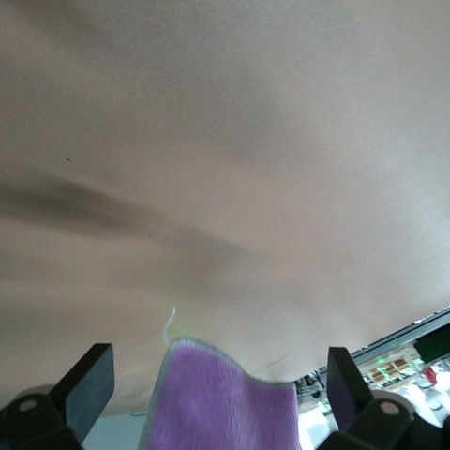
What planar nudge makes the fingers point straight at the towel at (208, 405)? (Unit: centimetres) Answer: 1.2 centimeters left and 5.4 centimeters down
